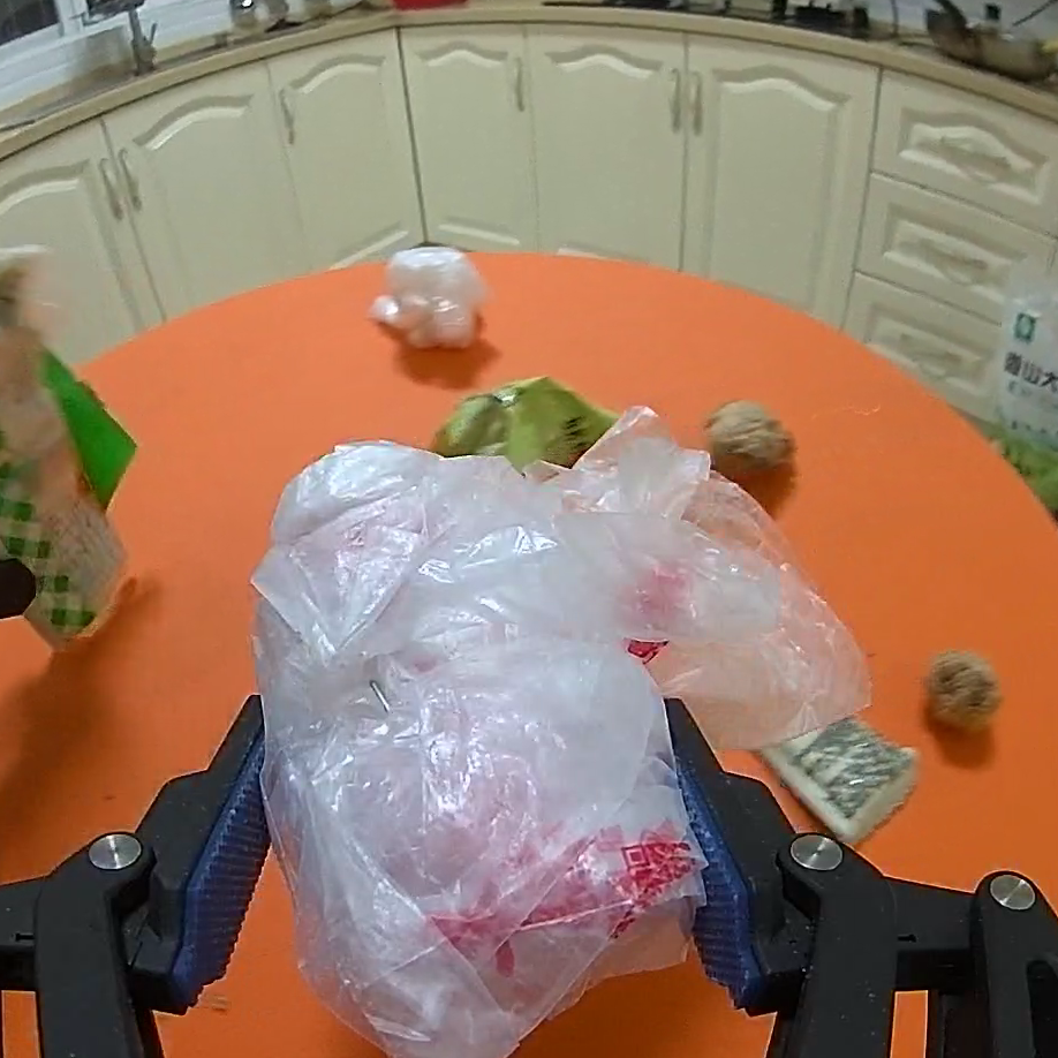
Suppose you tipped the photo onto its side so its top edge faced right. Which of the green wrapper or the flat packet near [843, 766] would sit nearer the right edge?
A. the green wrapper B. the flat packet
A. the green wrapper

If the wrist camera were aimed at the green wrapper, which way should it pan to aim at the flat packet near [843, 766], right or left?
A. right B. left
A. right

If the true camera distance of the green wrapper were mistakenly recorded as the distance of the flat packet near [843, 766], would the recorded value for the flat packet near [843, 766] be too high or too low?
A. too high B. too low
A. too high

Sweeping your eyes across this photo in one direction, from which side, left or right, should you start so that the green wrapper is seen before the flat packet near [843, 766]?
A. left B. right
A. left

